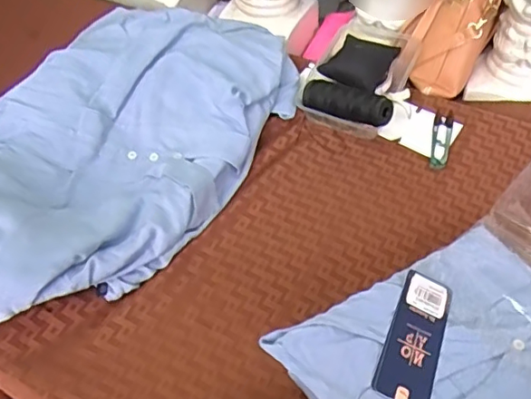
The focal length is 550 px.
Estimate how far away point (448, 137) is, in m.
0.69
